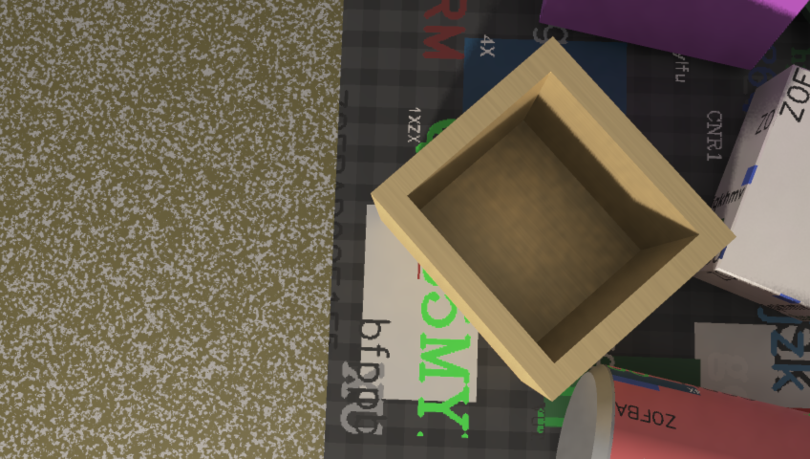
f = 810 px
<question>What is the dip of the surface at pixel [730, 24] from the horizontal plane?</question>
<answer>74 degrees.</answer>
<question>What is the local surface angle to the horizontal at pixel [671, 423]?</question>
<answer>36 degrees.</answer>
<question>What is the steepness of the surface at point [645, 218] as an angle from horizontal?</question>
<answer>90 degrees.</answer>
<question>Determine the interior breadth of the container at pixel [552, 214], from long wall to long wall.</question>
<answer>2.5 inches.</answer>
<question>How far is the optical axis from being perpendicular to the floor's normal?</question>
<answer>84 degrees.</answer>
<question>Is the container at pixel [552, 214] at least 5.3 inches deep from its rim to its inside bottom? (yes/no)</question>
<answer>No.</answer>
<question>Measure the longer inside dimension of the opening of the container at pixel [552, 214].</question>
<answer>2.8 inches.</answer>
